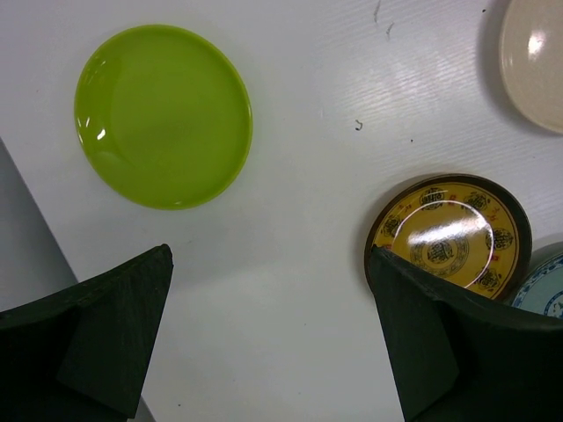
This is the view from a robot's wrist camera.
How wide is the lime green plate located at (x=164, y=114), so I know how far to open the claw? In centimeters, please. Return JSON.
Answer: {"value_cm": 15.0}
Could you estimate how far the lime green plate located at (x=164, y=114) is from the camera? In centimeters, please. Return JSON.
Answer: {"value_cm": 29.8}
